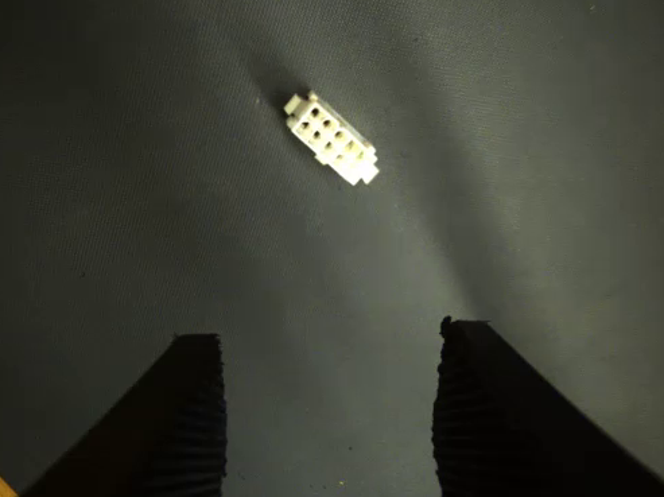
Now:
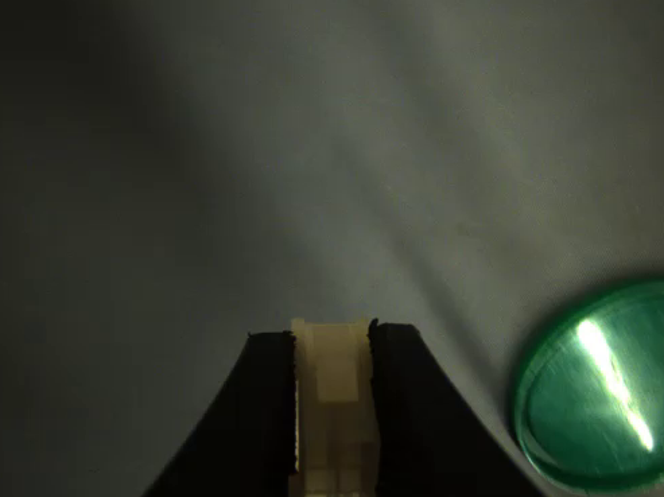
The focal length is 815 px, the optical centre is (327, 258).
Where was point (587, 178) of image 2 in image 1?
out of view
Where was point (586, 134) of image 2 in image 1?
out of view
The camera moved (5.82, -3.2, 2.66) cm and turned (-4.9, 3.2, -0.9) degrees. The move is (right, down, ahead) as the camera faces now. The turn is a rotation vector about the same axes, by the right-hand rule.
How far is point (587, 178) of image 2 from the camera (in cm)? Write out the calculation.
Same point in image 1: out of view, so can't triangulate
Depth by eye ~ 23.4 cm
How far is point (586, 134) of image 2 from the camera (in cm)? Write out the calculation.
Same point in image 1: out of view, so can't triangulate
Depth by eye ~ 22.9 cm
